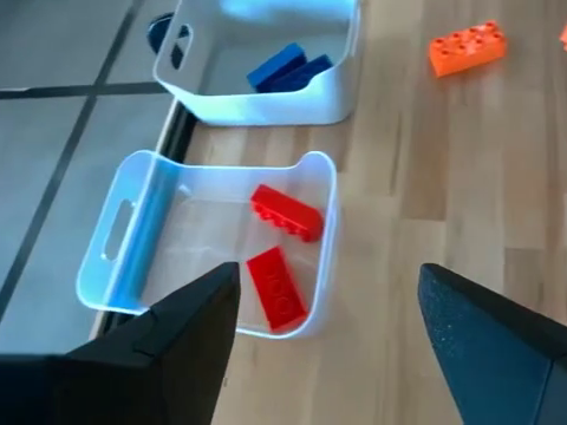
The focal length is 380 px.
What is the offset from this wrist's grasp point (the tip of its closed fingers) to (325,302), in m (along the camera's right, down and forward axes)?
(0.020, 0.055, 0.206)

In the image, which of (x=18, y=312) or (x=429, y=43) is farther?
(x=18, y=312)

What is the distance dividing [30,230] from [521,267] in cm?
187.0

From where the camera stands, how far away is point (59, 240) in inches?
62.75

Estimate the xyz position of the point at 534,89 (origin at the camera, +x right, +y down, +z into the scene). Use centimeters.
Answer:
(22.5, -11.1, 33.1)

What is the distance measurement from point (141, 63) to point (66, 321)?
3.974 feet

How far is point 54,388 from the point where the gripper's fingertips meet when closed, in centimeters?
8.2

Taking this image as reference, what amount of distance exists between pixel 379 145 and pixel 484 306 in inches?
11.64

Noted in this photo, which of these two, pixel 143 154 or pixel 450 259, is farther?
pixel 143 154

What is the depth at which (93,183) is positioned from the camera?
165.4cm

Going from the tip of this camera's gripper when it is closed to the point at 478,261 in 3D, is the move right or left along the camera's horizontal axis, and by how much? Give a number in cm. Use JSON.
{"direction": "right", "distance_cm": 13.7}

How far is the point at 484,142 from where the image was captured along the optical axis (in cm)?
32.6

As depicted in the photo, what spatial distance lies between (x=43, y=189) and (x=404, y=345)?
1.87m

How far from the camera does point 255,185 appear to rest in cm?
37.0

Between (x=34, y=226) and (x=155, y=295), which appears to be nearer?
(x=155, y=295)

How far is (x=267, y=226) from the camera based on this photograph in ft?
1.17

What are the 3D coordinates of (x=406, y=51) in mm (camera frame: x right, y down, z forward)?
(128, -167, 390)

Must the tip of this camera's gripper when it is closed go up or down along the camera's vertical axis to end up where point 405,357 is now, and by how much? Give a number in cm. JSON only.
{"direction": "down", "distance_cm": 8.8}

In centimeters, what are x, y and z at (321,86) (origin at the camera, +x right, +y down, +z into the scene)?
(3.3, -10.7, 32.6)

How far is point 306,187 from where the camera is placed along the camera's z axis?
0.36 meters

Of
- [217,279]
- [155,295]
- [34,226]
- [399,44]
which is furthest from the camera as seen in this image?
[34,226]

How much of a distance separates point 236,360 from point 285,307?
6.6 cm

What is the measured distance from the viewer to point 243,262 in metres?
0.35

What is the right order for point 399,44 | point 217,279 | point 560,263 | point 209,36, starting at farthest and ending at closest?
point 209,36 > point 399,44 > point 560,263 > point 217,279

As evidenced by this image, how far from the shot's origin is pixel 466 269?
0.954 feet

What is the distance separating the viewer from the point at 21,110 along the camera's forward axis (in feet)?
6.61

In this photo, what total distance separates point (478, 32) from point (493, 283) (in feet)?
0.77
